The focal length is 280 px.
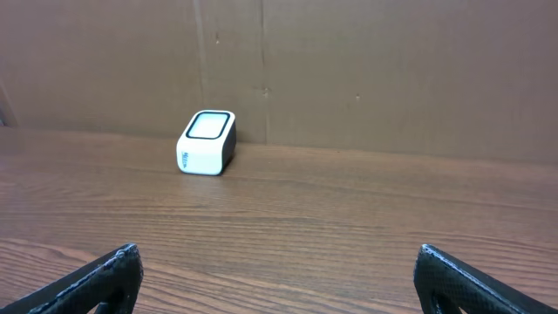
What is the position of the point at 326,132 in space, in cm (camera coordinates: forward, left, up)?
(62.1, -11.0, 5.2)

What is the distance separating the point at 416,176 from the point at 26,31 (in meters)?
0.950

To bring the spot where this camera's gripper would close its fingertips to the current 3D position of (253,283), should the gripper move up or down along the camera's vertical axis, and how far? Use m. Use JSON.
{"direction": "down", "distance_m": 0.104}

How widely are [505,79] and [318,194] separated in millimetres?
403

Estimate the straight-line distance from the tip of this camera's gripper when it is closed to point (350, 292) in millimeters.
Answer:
240

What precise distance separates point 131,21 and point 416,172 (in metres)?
0.672

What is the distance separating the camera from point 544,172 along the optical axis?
20.35 inches

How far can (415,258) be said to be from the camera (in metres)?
0.334

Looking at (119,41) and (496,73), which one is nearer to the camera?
(496,73)

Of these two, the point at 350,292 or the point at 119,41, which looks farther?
the point at 119,41

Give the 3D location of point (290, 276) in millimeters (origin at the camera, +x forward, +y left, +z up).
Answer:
(314, -16, -134)

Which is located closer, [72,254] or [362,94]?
[72,254]

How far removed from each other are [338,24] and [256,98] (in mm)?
223

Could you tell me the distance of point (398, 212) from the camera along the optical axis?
415mm

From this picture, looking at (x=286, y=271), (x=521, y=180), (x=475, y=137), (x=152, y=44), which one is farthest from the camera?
(x=152, y=44)

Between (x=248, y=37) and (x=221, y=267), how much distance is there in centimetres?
44.7

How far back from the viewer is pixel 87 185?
19.75 inches

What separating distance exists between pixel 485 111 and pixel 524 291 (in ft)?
1.186

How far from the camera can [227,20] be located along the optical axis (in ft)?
1.874

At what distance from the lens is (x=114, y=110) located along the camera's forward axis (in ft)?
2.377

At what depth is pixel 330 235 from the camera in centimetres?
37.3

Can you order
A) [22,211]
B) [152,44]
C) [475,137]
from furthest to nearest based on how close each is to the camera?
[152,44]
[475,137]
[22,211]

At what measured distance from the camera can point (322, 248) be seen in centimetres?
35.3

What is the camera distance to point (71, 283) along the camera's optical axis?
2.59 inches

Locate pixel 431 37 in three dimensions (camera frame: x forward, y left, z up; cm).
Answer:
(50.7, -27.9, 21.3)

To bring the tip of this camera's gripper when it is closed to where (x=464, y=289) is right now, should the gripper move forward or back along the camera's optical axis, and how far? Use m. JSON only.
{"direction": "back", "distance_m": 0.025}

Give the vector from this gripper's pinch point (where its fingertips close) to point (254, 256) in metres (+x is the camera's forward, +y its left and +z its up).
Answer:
(0.248, 0.027, -0.087)
